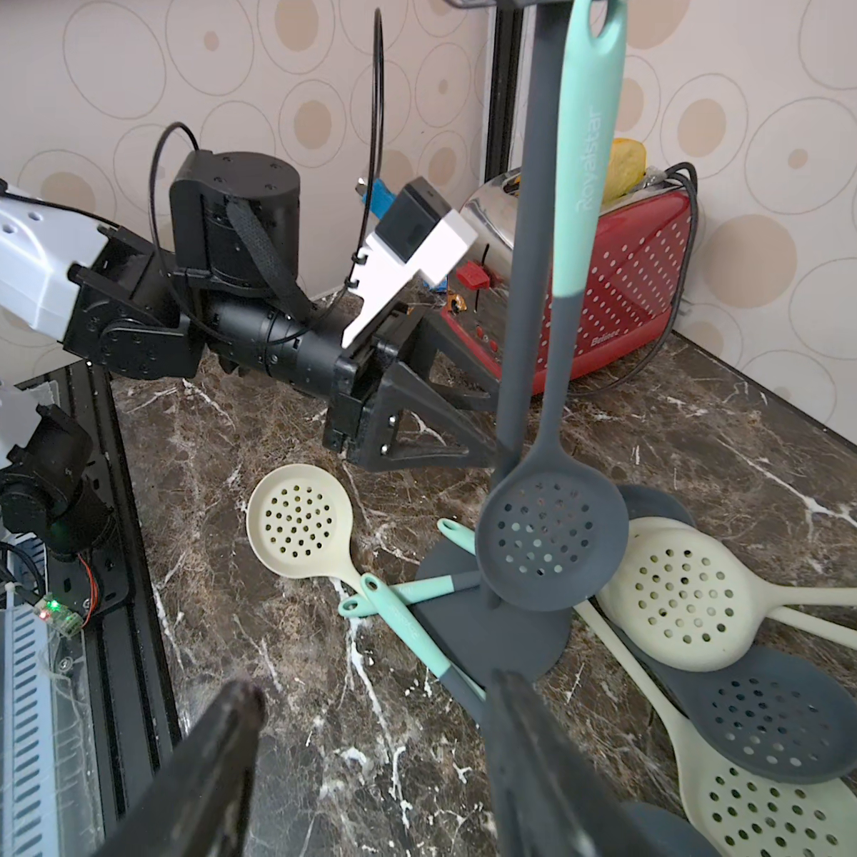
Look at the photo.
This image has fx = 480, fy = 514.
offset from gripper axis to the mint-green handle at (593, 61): Right 71 mm and up 118 mm
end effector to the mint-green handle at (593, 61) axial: 130 mm
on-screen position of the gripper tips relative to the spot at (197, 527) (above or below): Below
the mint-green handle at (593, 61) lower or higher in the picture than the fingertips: Higher
